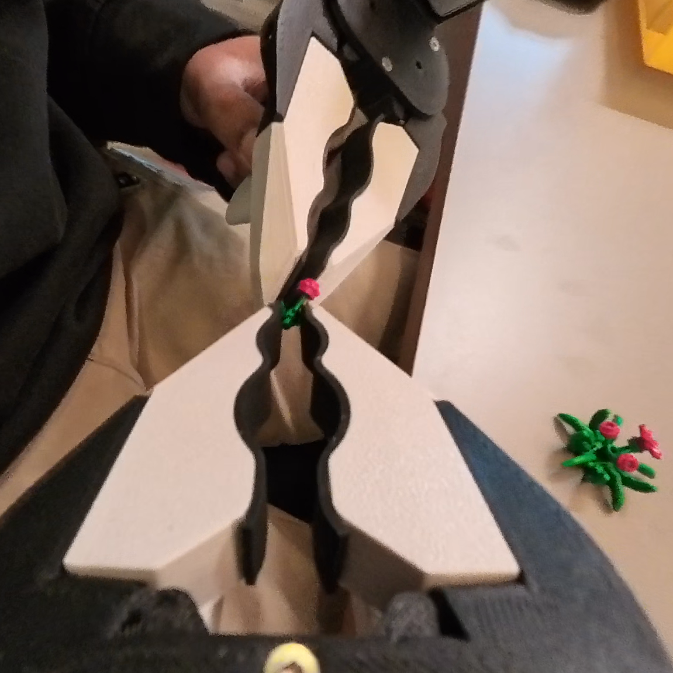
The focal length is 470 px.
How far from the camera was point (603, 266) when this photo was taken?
0.30 meters

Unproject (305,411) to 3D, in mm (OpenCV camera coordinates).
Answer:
(-23, 51, 320)

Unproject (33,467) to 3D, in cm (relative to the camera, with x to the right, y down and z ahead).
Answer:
(-14.2, 6.1, 20.4)

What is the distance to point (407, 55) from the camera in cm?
20.2

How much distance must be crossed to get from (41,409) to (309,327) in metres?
0.15

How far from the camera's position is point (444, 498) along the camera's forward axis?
75 millimetres

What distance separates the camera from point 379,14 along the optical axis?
193 mm

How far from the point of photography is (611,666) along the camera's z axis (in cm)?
5.6

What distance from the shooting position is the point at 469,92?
0.36m

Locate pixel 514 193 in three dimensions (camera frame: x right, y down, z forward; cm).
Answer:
(11.0, -9.0, 31.4)

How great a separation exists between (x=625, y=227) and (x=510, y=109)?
12.0cm

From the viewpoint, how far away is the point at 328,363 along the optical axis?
0.10 m

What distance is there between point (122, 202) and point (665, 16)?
43.5 centimetres

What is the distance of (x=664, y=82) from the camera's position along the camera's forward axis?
42.6 cm

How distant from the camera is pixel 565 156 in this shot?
345 mm
